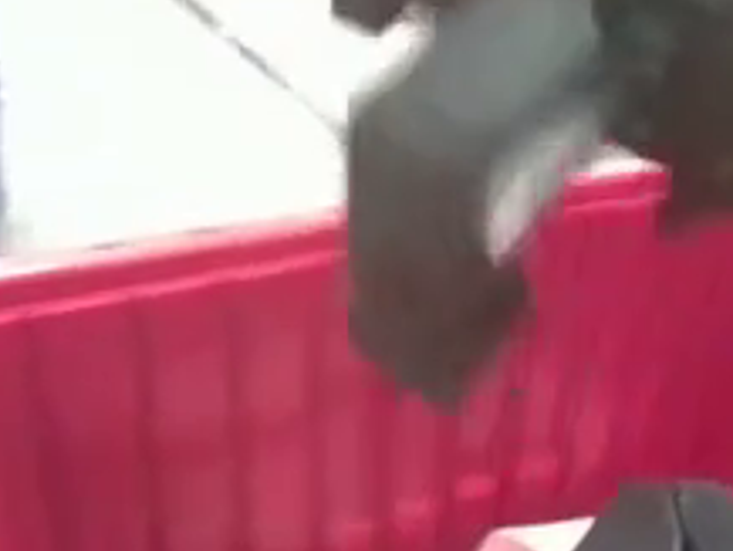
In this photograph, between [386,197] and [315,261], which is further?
[315,261]

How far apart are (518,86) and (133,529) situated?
326 millimetres

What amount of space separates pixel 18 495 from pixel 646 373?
28.6 centimetres

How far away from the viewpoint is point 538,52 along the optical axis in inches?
5.59

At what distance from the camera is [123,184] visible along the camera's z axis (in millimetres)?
2884

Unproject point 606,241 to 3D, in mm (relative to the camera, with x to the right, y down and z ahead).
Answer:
(105, -15, 473)

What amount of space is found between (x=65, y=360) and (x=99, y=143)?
2.777 m

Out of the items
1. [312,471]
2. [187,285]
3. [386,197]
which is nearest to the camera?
[386,197]

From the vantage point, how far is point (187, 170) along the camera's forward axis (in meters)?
2.993

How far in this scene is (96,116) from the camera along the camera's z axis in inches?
127.39

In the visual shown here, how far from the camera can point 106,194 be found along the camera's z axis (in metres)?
2.817

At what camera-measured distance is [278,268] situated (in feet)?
1.332

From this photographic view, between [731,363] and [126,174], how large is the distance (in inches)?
99.18

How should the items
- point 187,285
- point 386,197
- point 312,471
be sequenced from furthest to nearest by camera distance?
point 312,471 > point 187,285 > point 386,197

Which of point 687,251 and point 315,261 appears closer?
point 315,261

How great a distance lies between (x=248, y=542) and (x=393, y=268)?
32.4 centimetres

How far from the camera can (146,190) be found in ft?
9.405

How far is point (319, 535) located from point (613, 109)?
1.086ft

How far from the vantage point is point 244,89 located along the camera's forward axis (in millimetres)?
3581

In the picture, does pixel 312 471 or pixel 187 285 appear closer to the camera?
pixel 187 285

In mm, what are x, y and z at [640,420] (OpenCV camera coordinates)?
(137, 72, 536)

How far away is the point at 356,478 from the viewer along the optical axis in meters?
0.464

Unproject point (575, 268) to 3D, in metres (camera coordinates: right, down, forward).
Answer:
(0.091, -0.003, 0.471)
